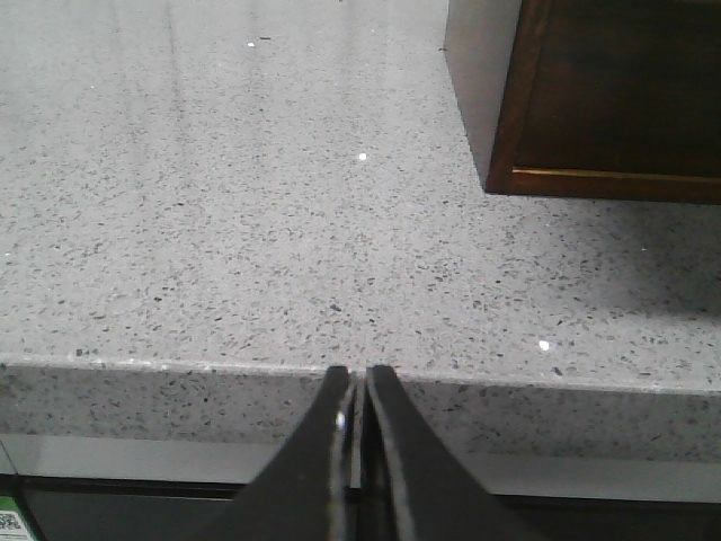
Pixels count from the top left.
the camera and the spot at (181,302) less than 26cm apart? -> yes
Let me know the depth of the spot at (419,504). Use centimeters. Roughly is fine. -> 7cm
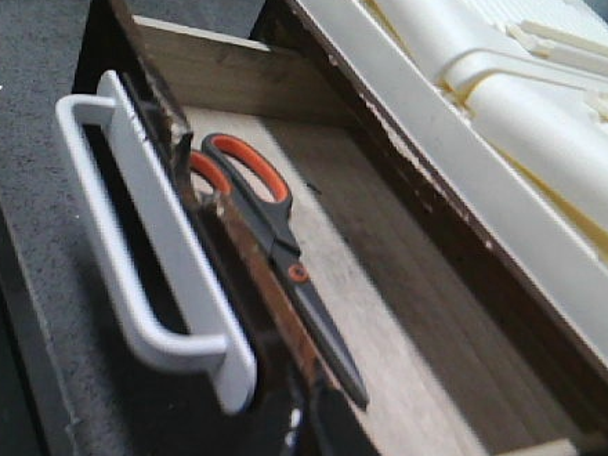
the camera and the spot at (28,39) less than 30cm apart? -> no
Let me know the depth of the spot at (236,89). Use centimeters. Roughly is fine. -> 45cm
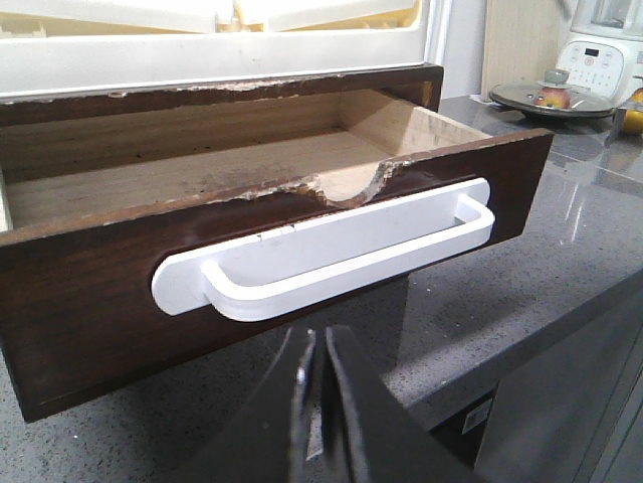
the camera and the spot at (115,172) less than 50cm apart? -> yes
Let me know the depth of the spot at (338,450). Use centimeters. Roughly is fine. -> 8cm
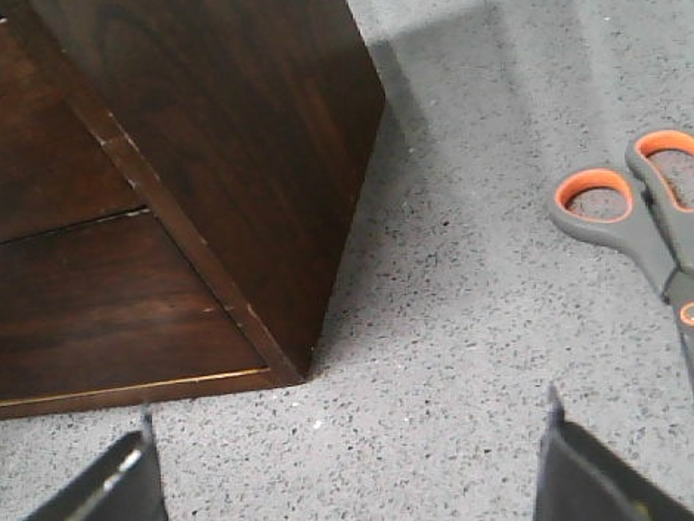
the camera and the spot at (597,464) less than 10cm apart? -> yes
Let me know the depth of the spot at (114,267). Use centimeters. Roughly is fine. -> 31cm
